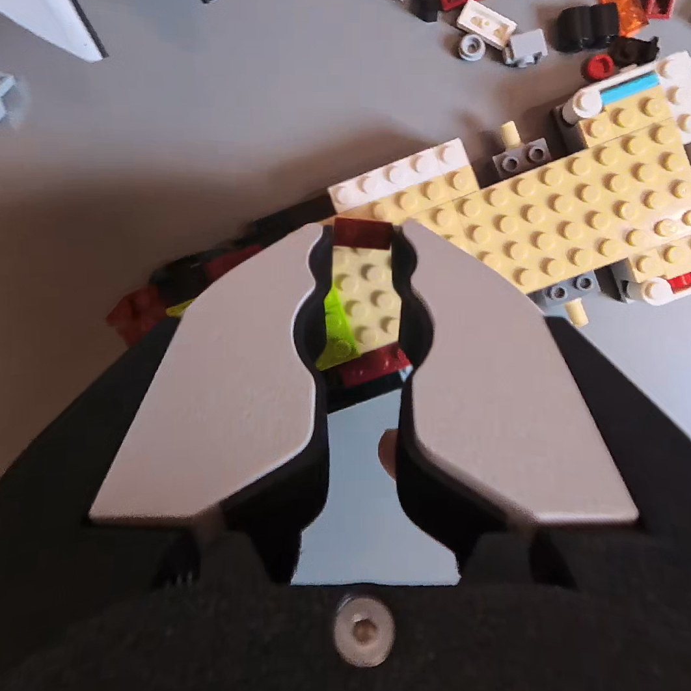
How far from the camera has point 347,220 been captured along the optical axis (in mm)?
140

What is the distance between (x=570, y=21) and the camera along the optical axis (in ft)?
0.459

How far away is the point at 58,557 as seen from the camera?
0.214ft

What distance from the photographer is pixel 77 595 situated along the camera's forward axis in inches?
2.44

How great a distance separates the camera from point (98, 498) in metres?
0.070

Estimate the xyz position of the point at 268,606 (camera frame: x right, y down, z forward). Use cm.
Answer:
(-0.7, 2.4, 5.6)

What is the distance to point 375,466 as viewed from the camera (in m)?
0.182

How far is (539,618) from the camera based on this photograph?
0.179 ft

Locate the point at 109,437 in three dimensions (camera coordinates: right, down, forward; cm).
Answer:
(-3.2, 1.1, 7.7)

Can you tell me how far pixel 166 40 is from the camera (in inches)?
6.27

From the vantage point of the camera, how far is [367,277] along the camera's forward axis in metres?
0.149
